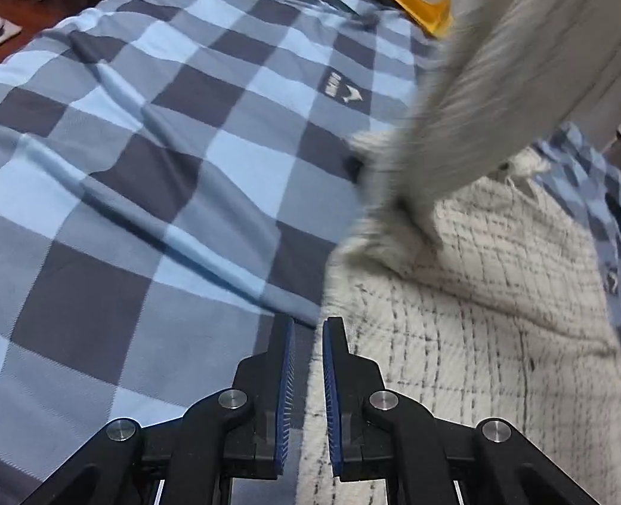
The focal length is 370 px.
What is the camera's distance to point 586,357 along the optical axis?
1.230 ft

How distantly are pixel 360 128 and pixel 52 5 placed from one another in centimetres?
158.3

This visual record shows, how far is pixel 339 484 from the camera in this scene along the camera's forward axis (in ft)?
0.676

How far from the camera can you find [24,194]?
0.213 m

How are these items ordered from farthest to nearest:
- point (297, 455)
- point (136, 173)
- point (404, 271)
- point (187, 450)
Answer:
point (404, 271)
point (136, 173)
point (297, 455)
point (187, 450)

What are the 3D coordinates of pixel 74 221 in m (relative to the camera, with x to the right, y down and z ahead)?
(-0.170, -0.020, 0.226)

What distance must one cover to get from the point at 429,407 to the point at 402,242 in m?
0.140

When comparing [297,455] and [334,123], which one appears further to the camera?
[334,123]

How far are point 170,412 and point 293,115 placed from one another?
1.059 ft

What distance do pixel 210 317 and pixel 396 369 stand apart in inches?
5.56

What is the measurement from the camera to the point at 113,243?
234 millimetres

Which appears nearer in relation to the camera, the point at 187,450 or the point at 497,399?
the point at 187,450

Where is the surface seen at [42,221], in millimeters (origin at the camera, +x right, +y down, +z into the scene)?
(-193, -19, 214)

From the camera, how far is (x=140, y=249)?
24.2 cm

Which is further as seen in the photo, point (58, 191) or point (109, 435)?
point (58, 191)

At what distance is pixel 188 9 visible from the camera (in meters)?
0.436

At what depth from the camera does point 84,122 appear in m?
0.268

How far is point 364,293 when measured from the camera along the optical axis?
11.18 inches

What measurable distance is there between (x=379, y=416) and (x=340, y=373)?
0.019m

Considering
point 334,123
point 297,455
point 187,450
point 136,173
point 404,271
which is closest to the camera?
point 187,450

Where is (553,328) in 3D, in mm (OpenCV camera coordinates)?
(292, 96, 368)

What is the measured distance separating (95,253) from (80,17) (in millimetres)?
371

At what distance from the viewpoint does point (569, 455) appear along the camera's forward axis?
29.1 centimetres
